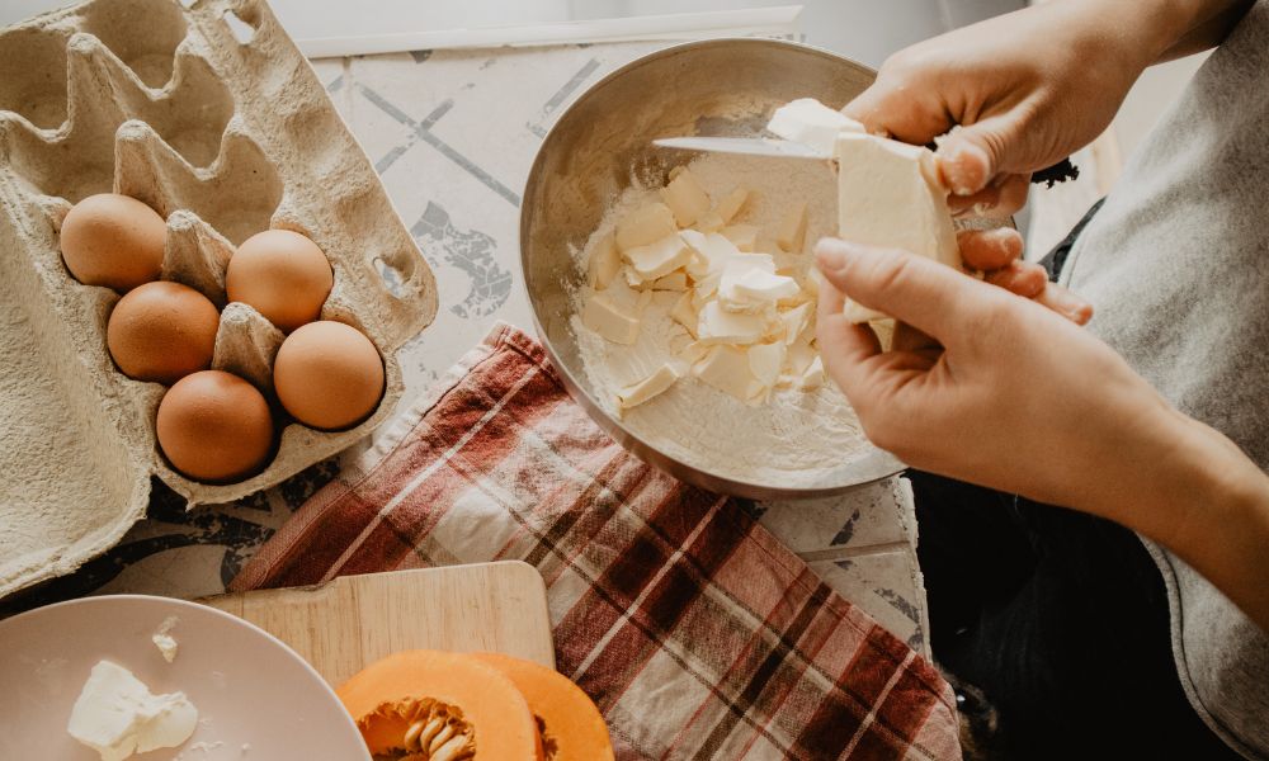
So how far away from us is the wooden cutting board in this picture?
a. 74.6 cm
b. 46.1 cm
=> b
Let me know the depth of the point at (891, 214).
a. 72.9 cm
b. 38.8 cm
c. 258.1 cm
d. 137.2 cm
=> b
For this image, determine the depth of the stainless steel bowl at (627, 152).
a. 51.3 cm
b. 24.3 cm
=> a
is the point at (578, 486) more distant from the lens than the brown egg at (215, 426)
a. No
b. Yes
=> b
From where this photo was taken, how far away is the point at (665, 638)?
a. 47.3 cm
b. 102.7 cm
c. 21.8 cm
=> a
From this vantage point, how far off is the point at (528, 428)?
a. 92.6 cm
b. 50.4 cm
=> b
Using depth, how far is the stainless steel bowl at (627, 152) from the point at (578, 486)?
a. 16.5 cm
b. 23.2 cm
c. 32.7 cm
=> a
